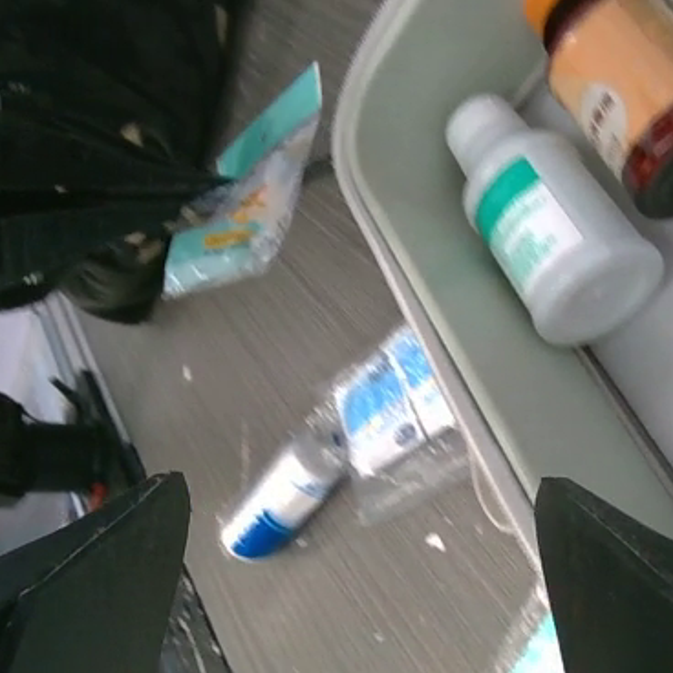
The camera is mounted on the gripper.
The range from the camera to the teal label near 520,220 is 24.1 cm.
The orange-capped bottle is at a depth of 20.5 cm.
Measured across, the teal label near 520,220 comes to 2.8 cm.
